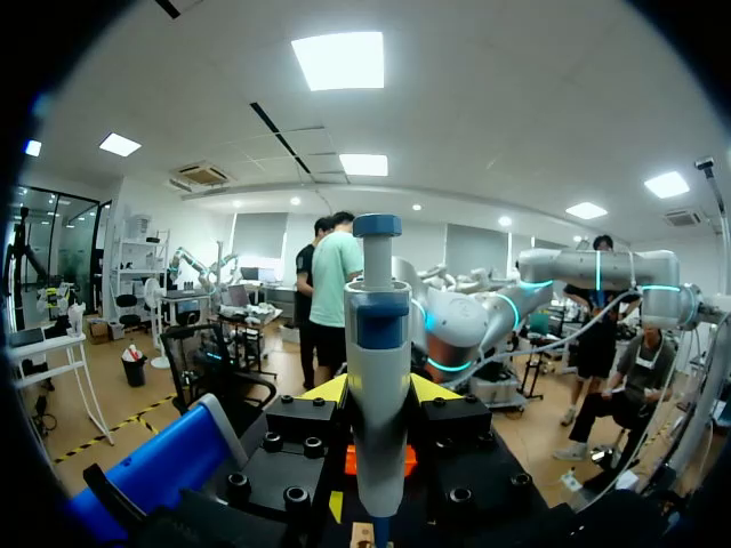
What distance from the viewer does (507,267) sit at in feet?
17.292

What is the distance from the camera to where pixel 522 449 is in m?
1.283

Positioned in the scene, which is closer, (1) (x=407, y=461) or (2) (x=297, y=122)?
(1) (x=407, y=461)

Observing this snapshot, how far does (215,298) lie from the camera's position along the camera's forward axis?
2.330 metres

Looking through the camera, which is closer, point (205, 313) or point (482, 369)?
point (482, 369)

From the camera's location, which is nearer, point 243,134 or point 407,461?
point 407,461

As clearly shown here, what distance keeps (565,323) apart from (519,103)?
330.4 cm

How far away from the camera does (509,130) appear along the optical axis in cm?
168.0

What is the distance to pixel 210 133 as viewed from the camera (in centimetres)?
180.6

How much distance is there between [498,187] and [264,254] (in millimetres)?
5189

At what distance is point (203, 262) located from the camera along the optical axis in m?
4.625

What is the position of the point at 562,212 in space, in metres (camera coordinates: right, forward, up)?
(3.382, 3.328, 1.333)

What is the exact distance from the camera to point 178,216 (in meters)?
3.612

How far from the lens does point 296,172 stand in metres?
3.265

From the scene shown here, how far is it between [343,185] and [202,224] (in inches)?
142.04

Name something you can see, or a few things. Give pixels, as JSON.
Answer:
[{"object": "pipette", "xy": [377, 331]}]

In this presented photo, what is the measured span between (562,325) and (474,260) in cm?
274.4

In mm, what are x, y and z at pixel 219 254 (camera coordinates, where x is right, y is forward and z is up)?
(-1947, 2535, 395)
